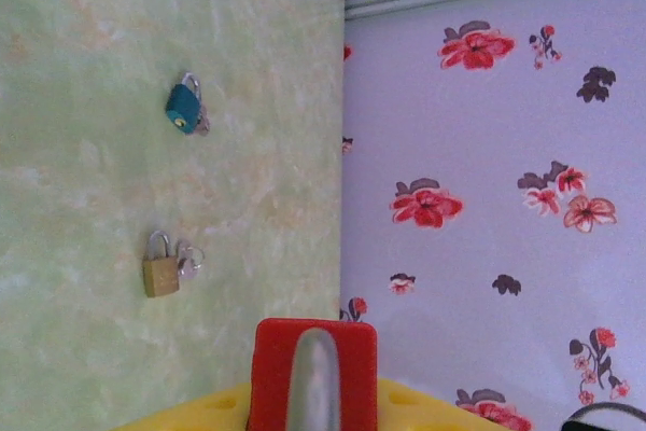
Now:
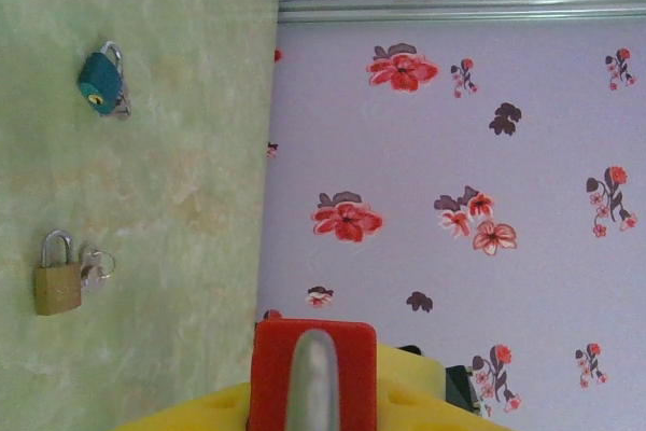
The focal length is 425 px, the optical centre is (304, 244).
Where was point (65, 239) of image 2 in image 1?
[163, 237]
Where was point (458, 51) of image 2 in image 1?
[536, 19]
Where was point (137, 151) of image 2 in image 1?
[217, 160]
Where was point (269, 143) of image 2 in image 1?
[344, 138]
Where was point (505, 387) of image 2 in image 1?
[610, 373]
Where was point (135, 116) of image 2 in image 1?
[213, 131]
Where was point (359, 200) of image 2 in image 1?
[436, 186]
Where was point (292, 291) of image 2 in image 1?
[374, 279]
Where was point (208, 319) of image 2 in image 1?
[292, 305]
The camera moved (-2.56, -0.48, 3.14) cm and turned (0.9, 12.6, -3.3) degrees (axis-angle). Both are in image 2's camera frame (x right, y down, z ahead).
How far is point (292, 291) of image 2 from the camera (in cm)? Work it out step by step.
In image 1: (374, 279)
Lens distortion: small
Without the rotation = (374, 279) rotated by (-0.9, -12.6, 3.3) degrees = (278, 287)
Disparity in x = 278 − 292 = -14 px
Pixels from centre = 278 − 304 = -26 px
Depth = (focal length × move right − pixels from centre × move ahead) / disparity = (425 × (-2.56) − (-26) × 3.14) / (-14) = (-1088 − (-81.64)) / (-14) = -1006.36 / (-14) = 71.9 cm
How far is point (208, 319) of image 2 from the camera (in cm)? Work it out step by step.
In image 1: (292, 305)
Lens distortion: small
Without the rotation = (292, 305) rotated by (-0.9, -12.6, 3.3) degrees = (192, 310)
Disparity in x = 192 − 208 = -16 px
Pixels from centre = 192 − 304 = -112 px
Depth = (focal length × move right − pixels from centre × move ahead) / disparity = (425 × (-2.56) − (-112) × 3.14) / (-16) = (-1088 − (-351.68)) / (-16) = -736.32 / (-16) = 46.0 cm
